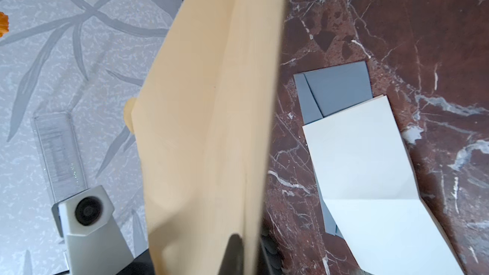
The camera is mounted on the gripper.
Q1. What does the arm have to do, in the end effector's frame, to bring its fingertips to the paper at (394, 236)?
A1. right: 6.4 inches / down: 6.2 inches / forward: 4.8 inches

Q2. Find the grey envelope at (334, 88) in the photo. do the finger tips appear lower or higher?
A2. lower

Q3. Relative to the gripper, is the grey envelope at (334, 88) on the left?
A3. no

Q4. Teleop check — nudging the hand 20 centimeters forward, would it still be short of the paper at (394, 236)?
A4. no

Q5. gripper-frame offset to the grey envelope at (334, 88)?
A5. right: 4.3 inches / down: 1.4 inches / forward: 8.5 inches

